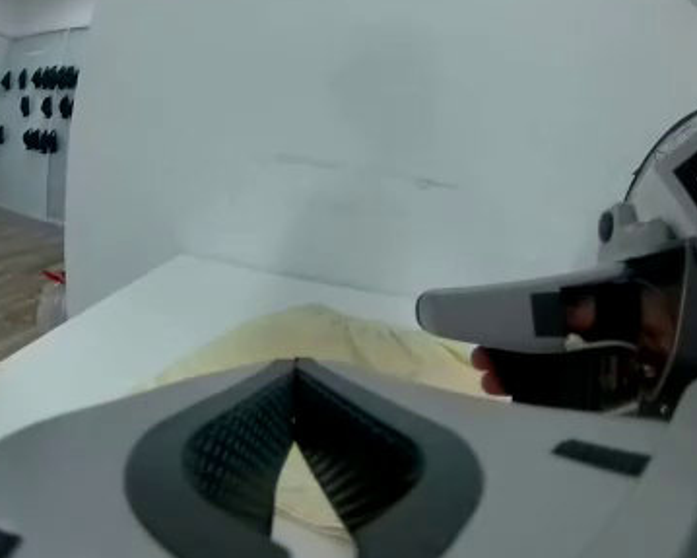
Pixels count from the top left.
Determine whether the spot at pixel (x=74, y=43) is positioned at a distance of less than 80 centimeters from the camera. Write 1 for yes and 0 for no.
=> 0
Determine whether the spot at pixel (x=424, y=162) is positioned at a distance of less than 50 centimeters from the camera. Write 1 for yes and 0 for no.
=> 0
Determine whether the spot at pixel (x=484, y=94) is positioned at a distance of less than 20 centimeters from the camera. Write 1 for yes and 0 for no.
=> 0
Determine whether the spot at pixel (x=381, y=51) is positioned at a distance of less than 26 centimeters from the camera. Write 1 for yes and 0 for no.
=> 0
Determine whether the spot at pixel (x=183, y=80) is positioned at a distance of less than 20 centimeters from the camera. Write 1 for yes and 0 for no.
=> 0
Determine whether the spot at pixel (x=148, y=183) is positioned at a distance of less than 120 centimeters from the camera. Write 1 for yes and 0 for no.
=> 1
